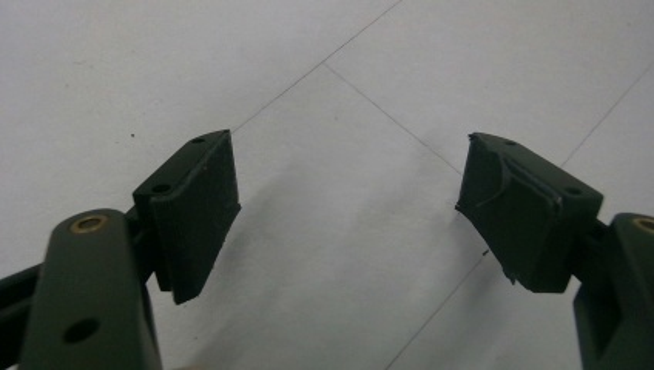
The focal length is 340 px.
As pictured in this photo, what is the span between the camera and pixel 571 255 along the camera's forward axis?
0.072m

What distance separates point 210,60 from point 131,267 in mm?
105

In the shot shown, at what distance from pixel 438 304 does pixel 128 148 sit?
0.400 ft

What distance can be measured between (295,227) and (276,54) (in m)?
0.074

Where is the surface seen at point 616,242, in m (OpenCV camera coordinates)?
(0.054, 0.011, 0.062)

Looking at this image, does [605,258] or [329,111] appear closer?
[605,258]

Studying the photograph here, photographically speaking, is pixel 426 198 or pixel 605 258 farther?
pixel 426 198

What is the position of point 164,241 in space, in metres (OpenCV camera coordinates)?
(-0.036, 0.012, 0.073)

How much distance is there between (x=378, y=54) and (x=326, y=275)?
9.0 centimetres

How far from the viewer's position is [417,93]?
0.129m

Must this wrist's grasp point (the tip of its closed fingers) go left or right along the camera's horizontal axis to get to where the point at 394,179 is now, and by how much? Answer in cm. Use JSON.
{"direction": "right", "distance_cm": 1.8}

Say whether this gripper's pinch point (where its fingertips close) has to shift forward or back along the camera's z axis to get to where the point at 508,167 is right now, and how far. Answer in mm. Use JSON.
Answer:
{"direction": "back", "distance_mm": 26}

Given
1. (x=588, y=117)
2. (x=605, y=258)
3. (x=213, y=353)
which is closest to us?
(x=605, y=258)

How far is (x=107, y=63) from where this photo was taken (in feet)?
0.463

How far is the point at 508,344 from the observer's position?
9.6 centimetres

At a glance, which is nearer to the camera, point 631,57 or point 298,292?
point 298,292

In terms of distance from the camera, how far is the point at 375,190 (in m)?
0.115

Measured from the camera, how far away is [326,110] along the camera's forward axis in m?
0.128

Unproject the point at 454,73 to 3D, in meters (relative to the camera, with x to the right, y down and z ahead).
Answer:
(0.050, -0.044, 0.131)

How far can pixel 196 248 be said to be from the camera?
80mm

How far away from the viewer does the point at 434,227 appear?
11.0 cm

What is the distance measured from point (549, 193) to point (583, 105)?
0.079 meters

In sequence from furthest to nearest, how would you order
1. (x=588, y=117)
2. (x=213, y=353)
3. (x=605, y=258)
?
(x=588, y=117)
(x=213, y=353)
(x=605, y=258)

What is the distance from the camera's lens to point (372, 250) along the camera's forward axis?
10.8 cm

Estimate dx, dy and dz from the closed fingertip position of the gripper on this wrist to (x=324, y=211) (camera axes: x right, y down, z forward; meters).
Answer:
(-0.006, 0.014, 0.006)

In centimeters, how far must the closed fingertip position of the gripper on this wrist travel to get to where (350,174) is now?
1.1

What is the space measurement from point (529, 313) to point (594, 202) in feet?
0.156
